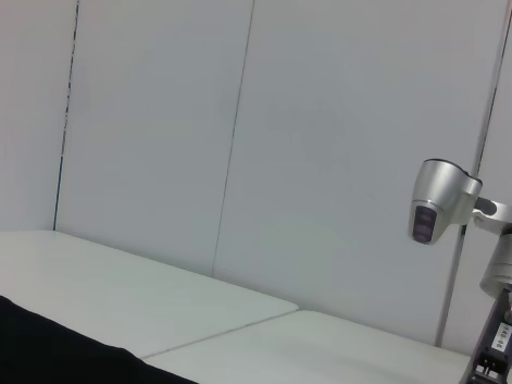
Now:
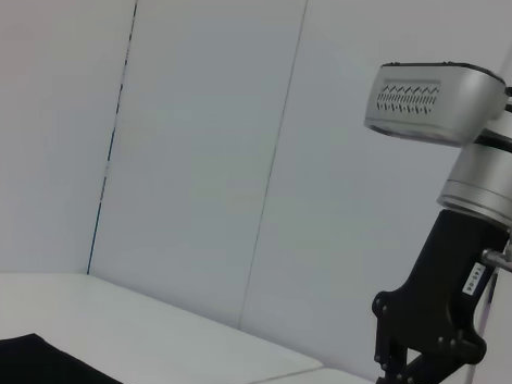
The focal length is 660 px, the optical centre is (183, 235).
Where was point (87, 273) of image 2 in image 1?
[53, 229]
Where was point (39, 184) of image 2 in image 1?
out of view
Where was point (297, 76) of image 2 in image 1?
[259, 11]
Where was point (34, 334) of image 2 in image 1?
[0, 296]
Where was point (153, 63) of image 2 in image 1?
[108, 4]
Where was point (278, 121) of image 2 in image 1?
[242, 59]
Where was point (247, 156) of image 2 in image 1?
[212, 98]
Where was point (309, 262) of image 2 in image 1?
[280, 205]
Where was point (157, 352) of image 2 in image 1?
[130, 307]
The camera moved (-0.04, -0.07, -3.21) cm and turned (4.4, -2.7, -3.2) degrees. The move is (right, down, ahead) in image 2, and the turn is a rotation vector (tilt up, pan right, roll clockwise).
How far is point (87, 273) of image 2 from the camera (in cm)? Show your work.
In image 1: (53, 229)
Lens distortion: small
Without the rotation = (53, 229) rotated by (-4.4, 2.7, 3.2) degrees = (84, 273)
Disparity in x = 84 - 87 = -3 px, too small to triangulate
Estimated depth ≈ 136.1 cm
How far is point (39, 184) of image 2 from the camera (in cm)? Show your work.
In image 1: out of view, so can't triangulate
Estimated depth ≈ 123.1 cm
